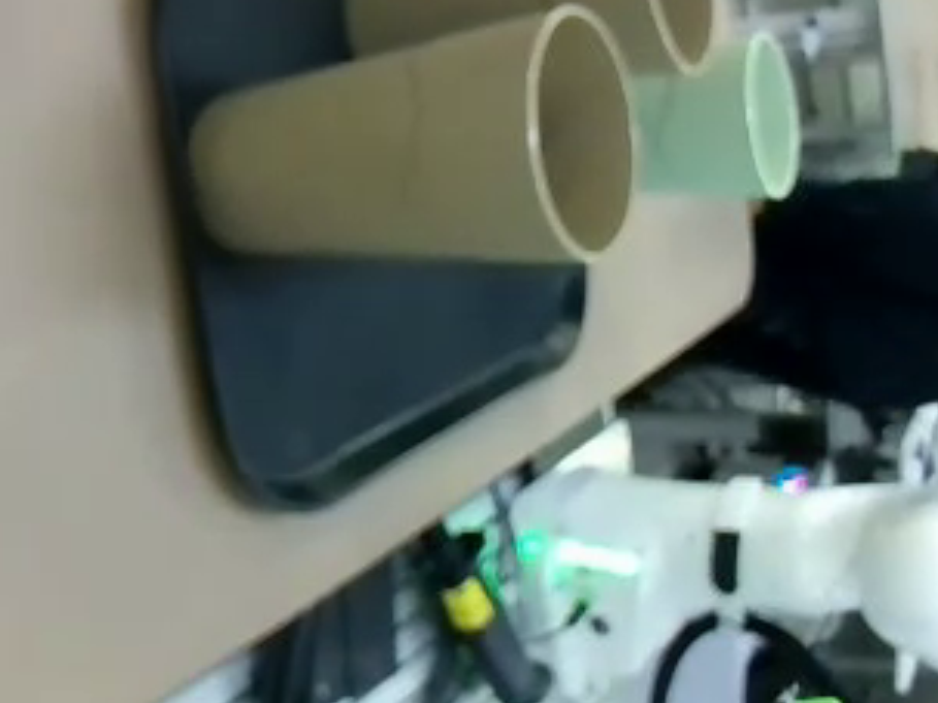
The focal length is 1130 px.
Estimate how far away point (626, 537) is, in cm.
95.4
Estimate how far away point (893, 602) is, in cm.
78.8
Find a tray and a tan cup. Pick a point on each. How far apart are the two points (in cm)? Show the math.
Tray: pixel (326, 357), depth ≈ 51.2 cm
Tan cup: pixel (419, 140), depth ≈ 36.8 cm
Difference across the image ≈ 8.2 cm
Depth difference = 51.2 − 36.8 = 14.4 cm
Distance = √(difference across the image² + depth difference²) = √(8.2² + 14.4²) = 16.6 cm
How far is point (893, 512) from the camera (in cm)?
84.6
